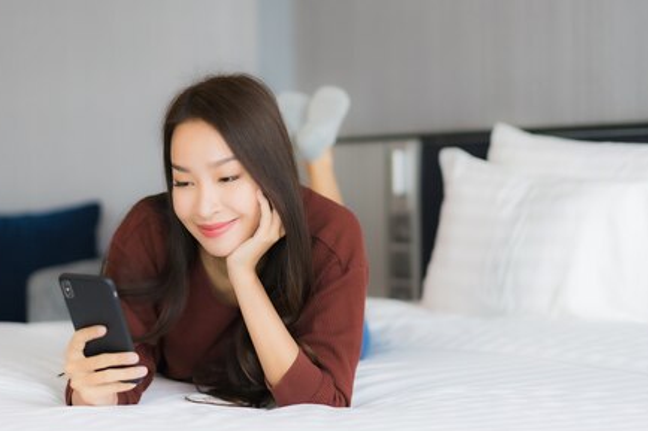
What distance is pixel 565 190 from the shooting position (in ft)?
8.99

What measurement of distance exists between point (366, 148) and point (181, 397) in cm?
216

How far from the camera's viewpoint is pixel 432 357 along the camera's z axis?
7.30ft

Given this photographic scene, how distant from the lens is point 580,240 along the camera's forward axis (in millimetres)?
2633

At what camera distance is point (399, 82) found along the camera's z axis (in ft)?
12.6

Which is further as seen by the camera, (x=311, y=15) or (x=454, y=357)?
(x=311, y=15)

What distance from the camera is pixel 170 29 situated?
453 cm

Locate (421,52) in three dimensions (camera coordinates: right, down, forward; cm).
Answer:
(31, -52, 375)

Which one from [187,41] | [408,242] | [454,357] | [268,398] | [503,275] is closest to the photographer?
[268,398]

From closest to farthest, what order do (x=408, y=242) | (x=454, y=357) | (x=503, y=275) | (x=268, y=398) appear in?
(x=268, y=398)
(x=454, y=357)
(x=503, y=275)
(x=408, y=242)

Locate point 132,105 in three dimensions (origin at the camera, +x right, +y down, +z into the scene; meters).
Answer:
(-0.77, -0.44, 4.64)

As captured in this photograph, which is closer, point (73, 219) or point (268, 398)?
point (268, 398)

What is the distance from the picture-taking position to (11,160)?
4830 mm

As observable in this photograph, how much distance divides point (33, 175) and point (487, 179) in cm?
244

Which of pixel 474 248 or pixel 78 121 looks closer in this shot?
pixel 474 248

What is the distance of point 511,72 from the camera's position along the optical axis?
11.3 feet

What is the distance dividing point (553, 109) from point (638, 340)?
123cm

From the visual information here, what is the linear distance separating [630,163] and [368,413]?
145 centimetres

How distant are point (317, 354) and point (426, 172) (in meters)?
1.91

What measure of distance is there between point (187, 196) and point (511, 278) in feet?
3.88

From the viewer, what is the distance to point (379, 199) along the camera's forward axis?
3821 mm

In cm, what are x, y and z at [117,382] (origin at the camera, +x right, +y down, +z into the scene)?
(-30, 24, 168)

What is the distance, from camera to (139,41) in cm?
460
